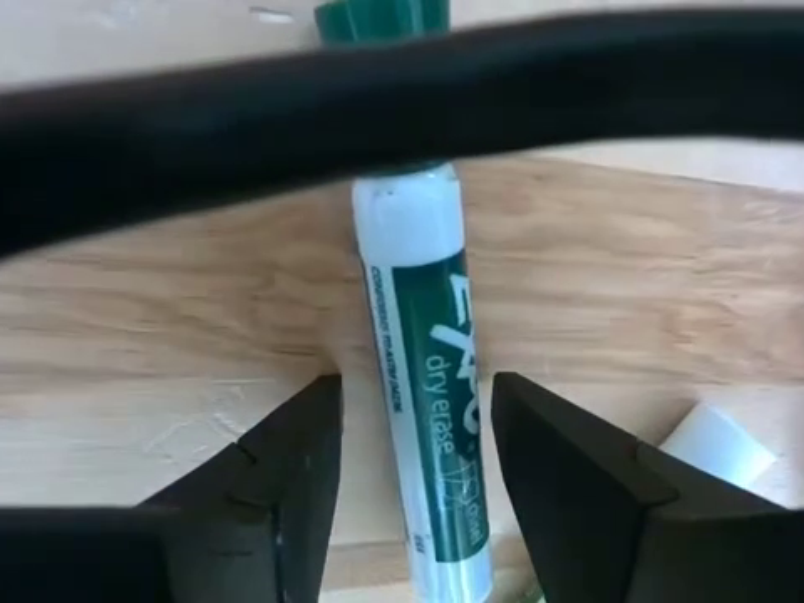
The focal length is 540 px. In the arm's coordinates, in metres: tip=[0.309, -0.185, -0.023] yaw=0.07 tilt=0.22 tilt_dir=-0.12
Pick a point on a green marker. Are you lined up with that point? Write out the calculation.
Green marker: at (422, 421)
Going straight down, the gripper lands at: (422, 401)
Offset right in the image ≈ -0.005 m
Offset up in the image ≈ 0.007 m, after correcting for the viewing angle (in raw pixels, the point is below the landing spot)
Image right, in the arm's axes = (cos(yaw), sin(yaw)) = (cos(0.07), sin(0.07)) = (0.998, 0.070)
Image up, in the arm's axes = (-sin(yaw), cos(yaw)) = (-0.070, 0.998)
Move = offset right × image right + offset up × image up = -0.005 × (0.998, 0.070) + 0.007 × (-0.070, 0.998) = (-0.005, 0.007) m
New position = tip + move = (0.309, -0.185) + (-0.005, 0.007) = (0.304, -0.178) m
Length of the move = √((-0.005)² + 0.007²) = 0.009 m
Lined up (within 0.02 m)? 0.009 < 0.02, so yes
